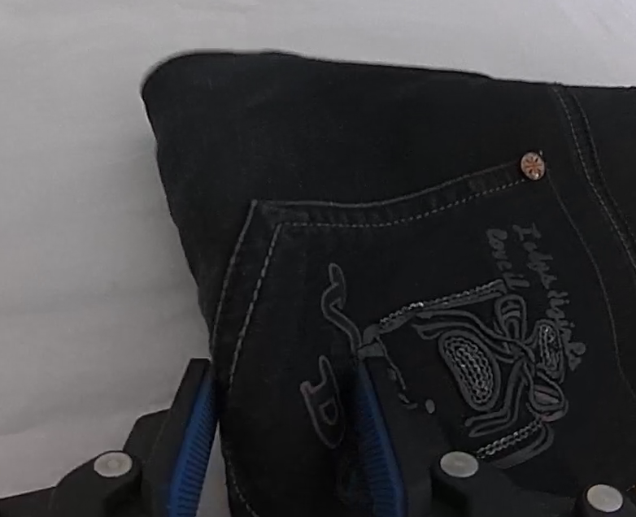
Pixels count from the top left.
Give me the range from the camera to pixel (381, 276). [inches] 5.3 in.
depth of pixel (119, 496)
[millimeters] 68 mm.
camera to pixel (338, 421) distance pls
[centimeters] 11.6 cm.
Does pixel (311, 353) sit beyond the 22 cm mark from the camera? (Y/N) N.
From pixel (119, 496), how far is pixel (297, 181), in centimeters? 10.0 cm.
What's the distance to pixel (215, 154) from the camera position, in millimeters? 148 mm.
